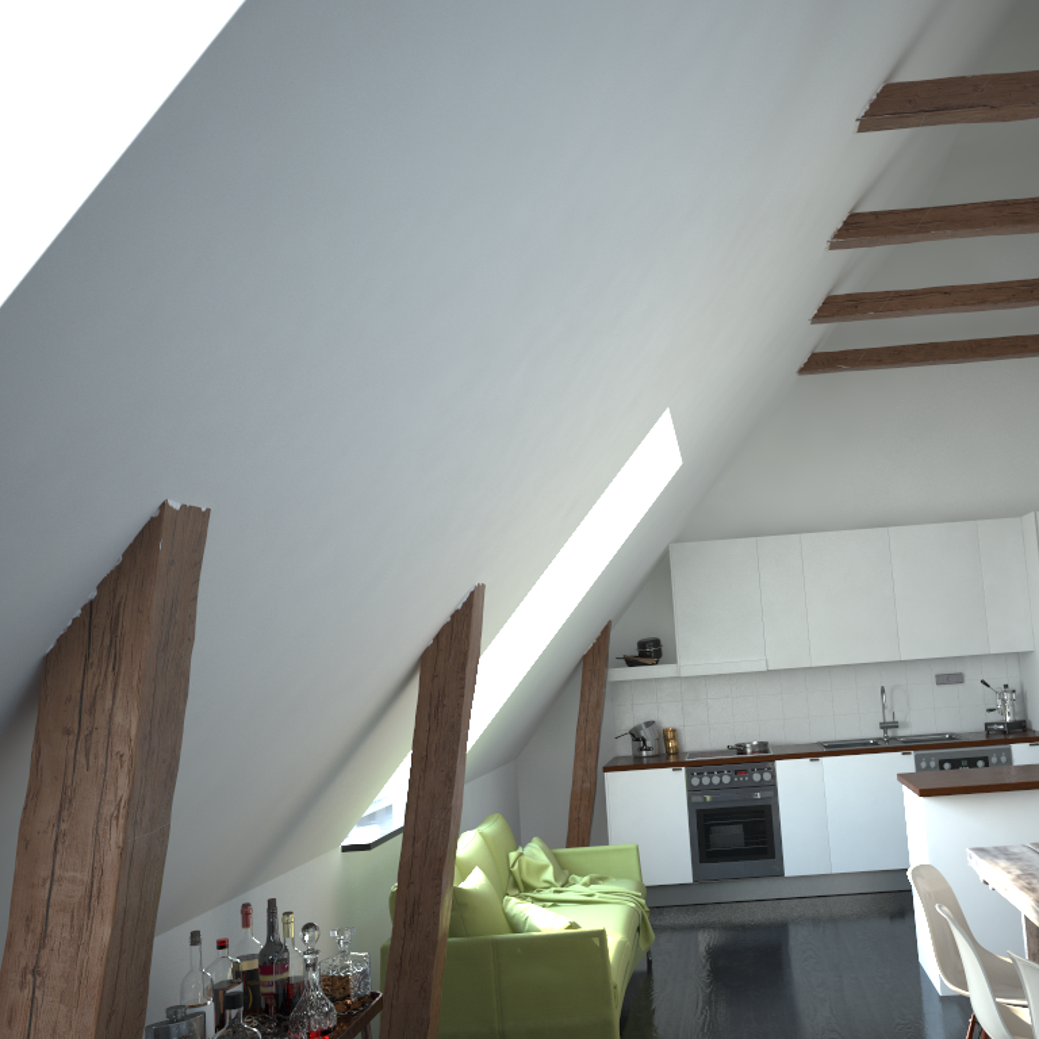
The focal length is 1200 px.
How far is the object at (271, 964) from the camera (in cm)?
309.9
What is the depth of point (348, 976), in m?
3.190
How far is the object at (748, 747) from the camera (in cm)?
816.0
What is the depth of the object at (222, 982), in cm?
299.9
